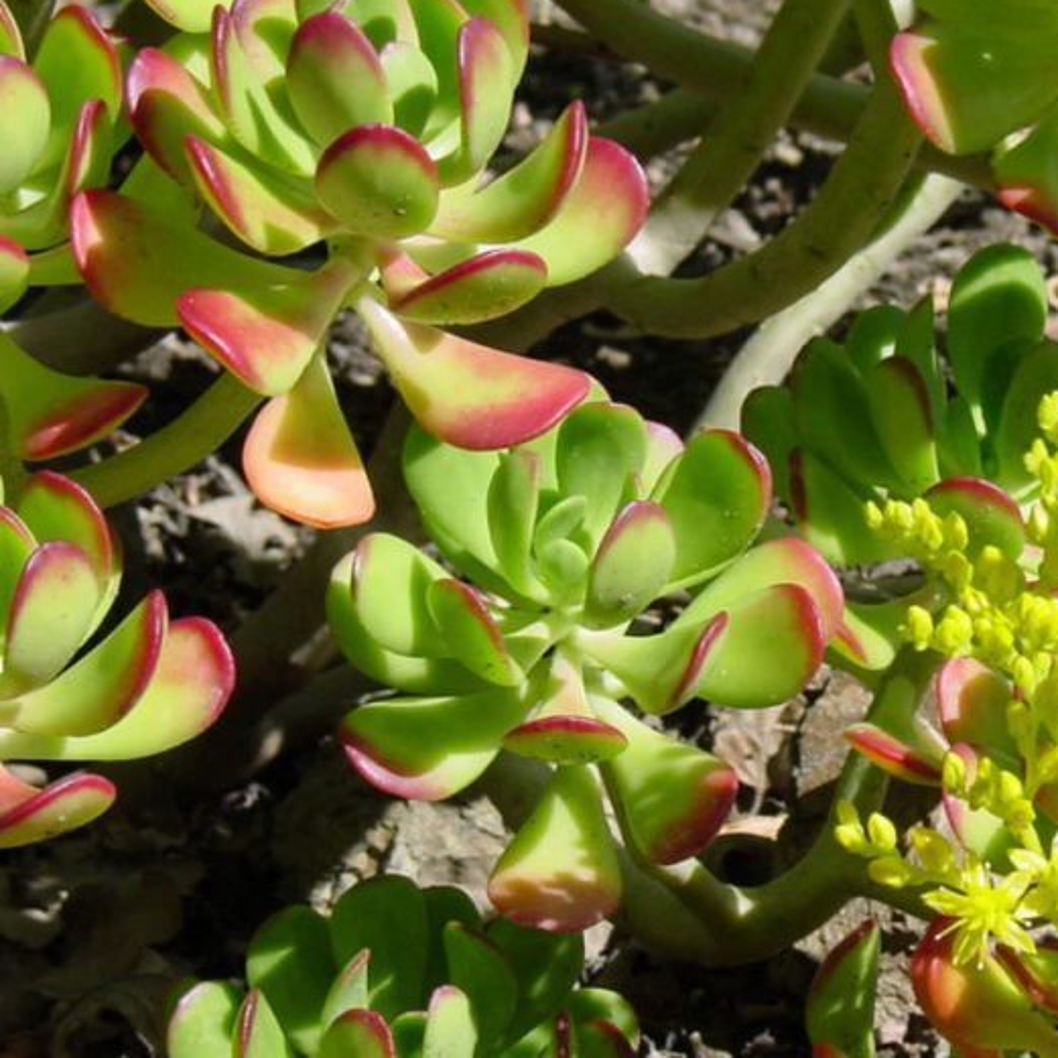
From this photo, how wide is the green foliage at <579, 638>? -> 8.2 cm
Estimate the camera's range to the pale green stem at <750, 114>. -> 66.0 cm
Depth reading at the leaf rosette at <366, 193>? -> 49.0 cm
